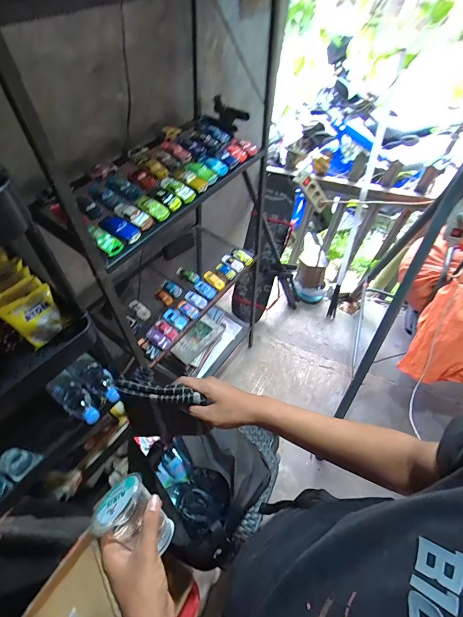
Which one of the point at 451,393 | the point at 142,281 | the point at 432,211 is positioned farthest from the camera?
the point at 451,393

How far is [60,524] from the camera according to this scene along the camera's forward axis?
2.981ft

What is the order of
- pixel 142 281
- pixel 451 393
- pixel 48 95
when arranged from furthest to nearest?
pixel 451 393 > pixel 142 281 > pixel 48 95

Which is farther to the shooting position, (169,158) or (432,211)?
(432,211)

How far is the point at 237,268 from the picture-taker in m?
1.085

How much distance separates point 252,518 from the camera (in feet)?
2.808

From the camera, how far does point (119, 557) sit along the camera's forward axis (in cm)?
35.5

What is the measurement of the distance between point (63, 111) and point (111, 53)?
15.4 centimetres

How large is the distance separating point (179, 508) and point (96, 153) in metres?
0.859

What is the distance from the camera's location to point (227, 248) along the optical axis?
124.1cm

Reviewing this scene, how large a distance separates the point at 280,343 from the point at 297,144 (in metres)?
0.976

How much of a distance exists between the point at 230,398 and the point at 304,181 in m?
0.943

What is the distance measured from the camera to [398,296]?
52.93 inches

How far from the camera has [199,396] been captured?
45.0 centimetres

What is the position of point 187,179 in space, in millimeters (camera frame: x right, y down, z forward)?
(-100, -293, 704)

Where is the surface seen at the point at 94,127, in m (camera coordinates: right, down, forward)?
(-0.315, -0.415, 0.711)

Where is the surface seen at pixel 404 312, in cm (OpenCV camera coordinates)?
(107.5, 2.7, 192.8)

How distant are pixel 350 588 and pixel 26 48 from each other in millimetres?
877

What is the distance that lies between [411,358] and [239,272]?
78.1 cm

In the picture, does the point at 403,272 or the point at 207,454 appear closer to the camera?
the point at 207,454

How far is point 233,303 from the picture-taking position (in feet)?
5.803

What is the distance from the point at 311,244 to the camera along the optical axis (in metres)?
1.810

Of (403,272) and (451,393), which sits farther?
(451,393)
